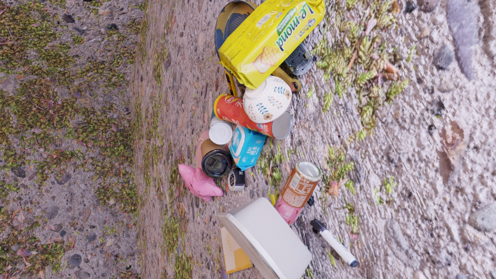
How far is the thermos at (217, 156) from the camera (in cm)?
107.7
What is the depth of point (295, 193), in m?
0.72
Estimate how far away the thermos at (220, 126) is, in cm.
105.0
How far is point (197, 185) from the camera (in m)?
1.20
